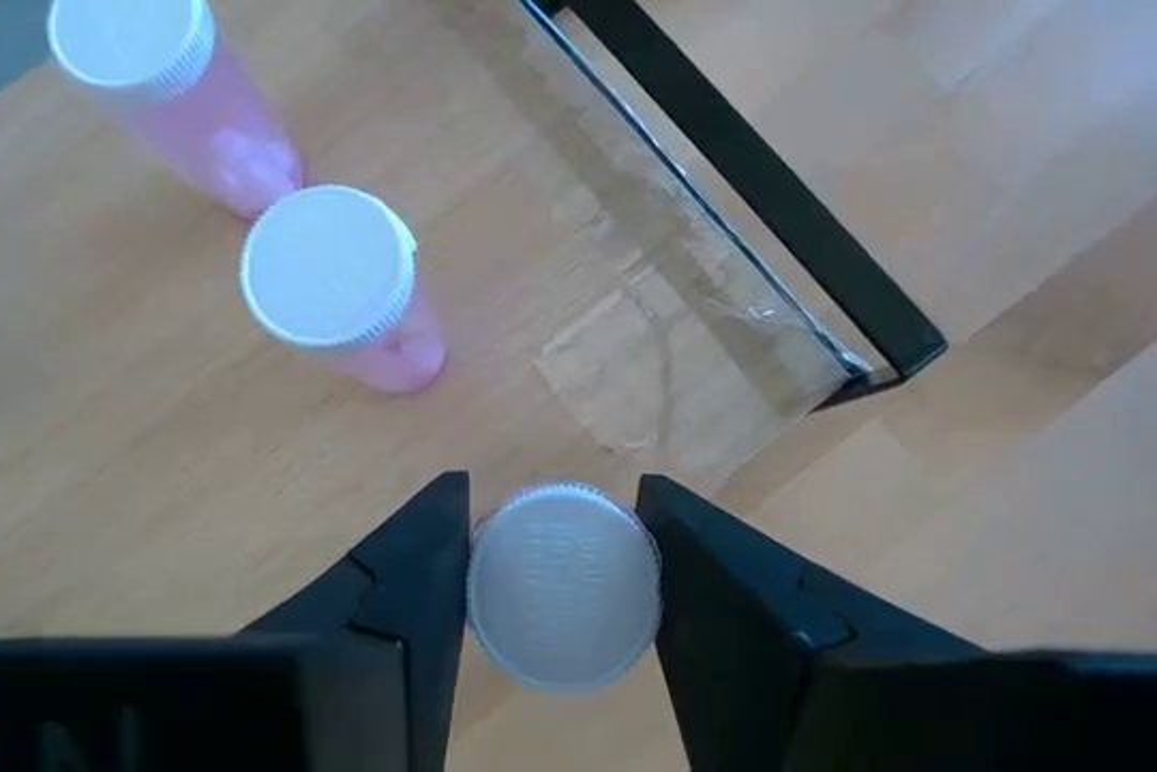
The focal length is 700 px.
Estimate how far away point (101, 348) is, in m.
0.17
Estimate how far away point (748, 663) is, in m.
0.07
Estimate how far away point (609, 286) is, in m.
0.17
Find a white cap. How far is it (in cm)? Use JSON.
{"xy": [564, 584], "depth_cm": 9.1}
